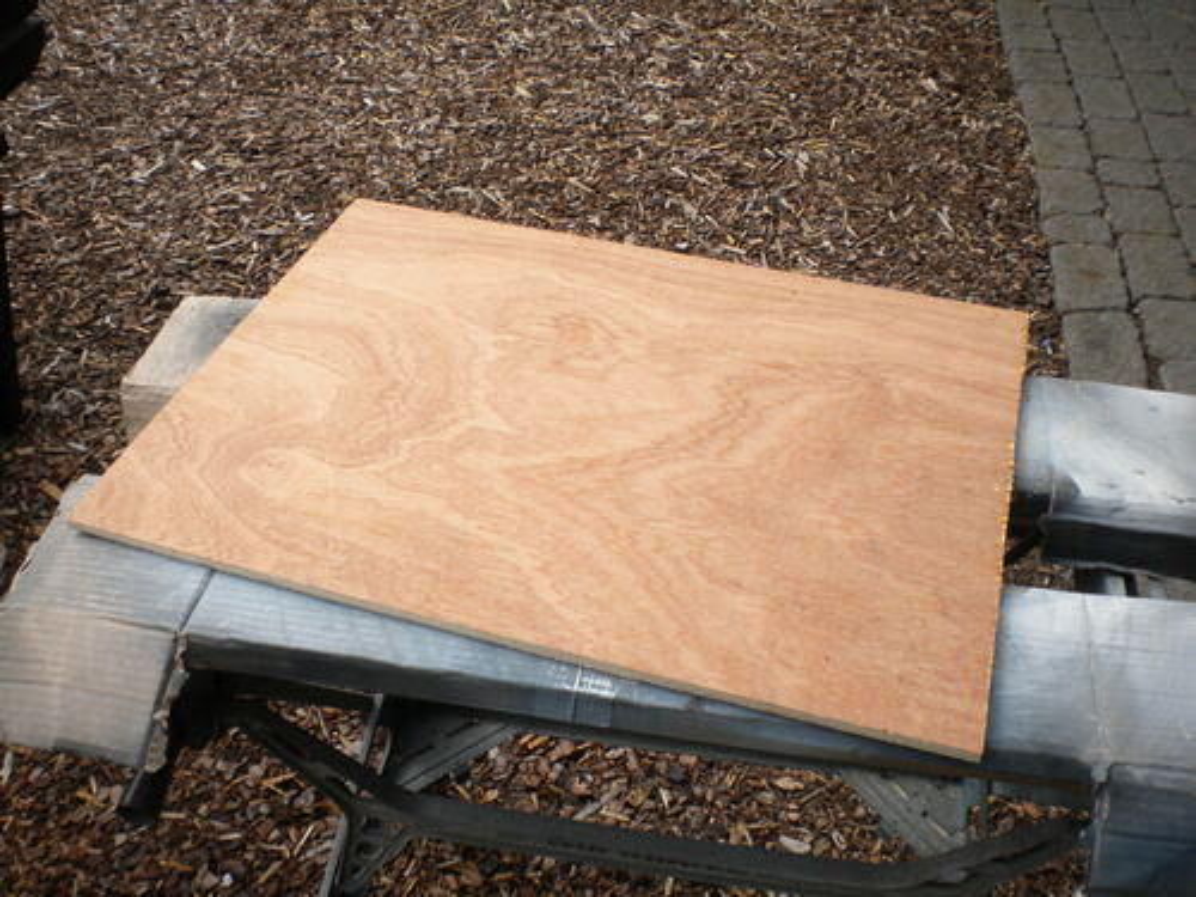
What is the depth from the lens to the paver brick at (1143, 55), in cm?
341.9
